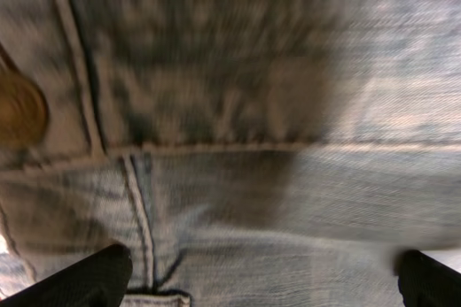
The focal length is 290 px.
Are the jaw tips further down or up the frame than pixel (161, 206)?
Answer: down
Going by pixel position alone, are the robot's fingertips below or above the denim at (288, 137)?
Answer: below
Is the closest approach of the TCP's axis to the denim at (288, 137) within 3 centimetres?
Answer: no
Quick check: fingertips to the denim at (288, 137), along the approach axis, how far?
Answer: 1 centimetre
